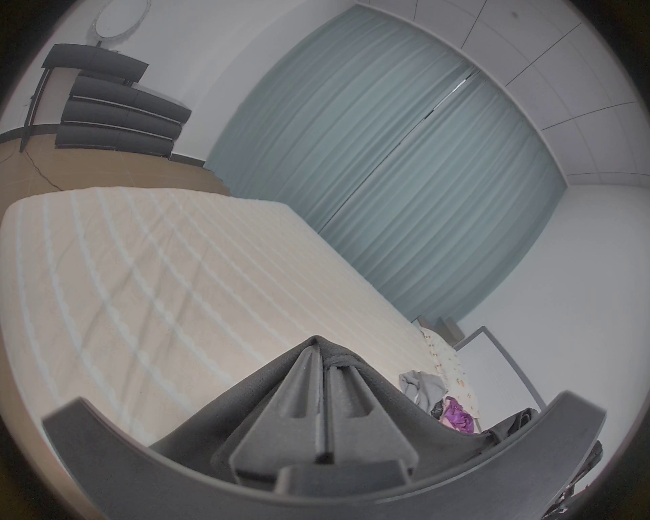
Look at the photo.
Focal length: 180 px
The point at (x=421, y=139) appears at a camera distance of 4.0 ft.
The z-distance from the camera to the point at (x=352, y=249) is 5.2 ft.
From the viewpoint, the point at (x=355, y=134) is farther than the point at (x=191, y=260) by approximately 3.2 ft.
